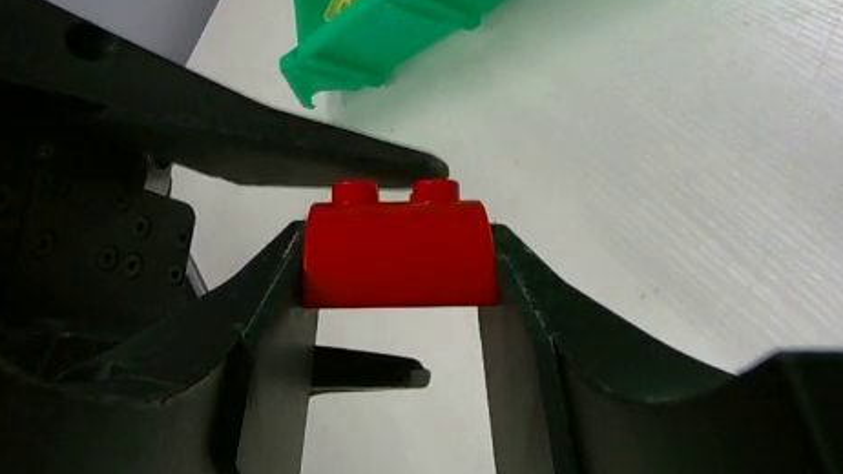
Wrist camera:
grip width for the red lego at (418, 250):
2 centimeters
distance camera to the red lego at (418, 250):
12 centimeters
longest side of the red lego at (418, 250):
3 centimeters
